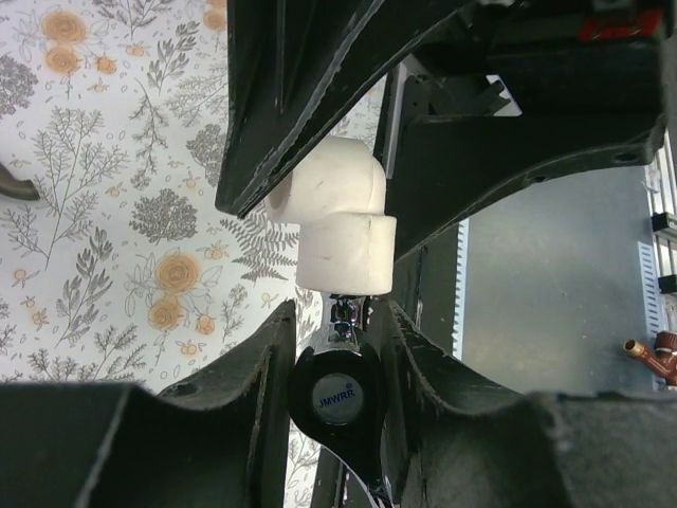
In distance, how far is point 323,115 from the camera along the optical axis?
0.113m

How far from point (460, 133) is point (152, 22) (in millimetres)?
447

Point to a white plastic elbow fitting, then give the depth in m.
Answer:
(339, 222), 0.143 m

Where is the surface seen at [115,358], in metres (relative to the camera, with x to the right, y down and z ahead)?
(-0.204, 0.092, 0.367)

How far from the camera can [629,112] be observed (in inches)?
5.82

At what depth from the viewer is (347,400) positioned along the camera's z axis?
0.384 feet

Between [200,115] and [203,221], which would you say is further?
[200,115]

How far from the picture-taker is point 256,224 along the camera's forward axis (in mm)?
450

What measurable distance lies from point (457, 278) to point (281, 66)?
0.447m

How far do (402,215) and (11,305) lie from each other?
1.157ft

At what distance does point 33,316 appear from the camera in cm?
35.2

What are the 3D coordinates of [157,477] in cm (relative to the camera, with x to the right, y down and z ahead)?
(-1.7, 2.0, 3.7)

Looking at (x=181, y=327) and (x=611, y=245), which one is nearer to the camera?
(x=181, y=327)

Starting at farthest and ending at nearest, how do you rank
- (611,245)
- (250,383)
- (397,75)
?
1. (611,245)
2. (397,75)
3. (250,383)

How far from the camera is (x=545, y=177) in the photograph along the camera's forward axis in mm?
171

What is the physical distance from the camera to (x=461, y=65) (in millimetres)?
179

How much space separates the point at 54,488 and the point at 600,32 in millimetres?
159

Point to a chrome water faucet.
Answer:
(341, 397)

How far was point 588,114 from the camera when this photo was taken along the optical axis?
6.14 inches
